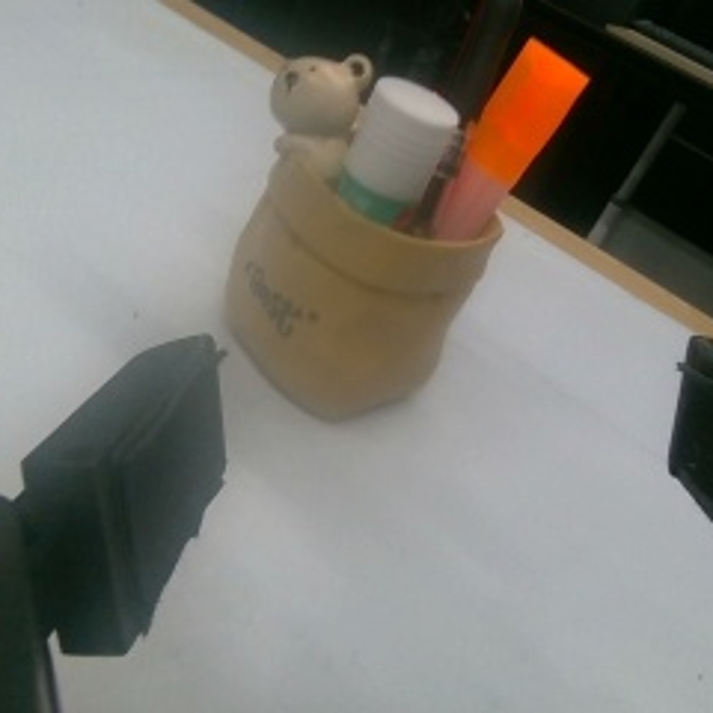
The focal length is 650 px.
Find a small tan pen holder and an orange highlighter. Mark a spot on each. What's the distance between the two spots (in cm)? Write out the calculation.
Small tan pen holder: pixel (349, 289), depth: about 19.2 cm
Orange highlighter: pixel (536, 96), depth: about 19.2 cm
Gap in the image plane: about 8.0 cm
Depth gap = 19.2 - 19.2 = 0.0 cm
Straight-line distance = sqrt(gap in the image plane^2 + depth gap^2) = sqrt(8.0^2 + 0.0^2) = 8.0 cm
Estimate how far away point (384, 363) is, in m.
0.211
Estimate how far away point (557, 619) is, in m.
0.196
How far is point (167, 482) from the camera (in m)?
0.077
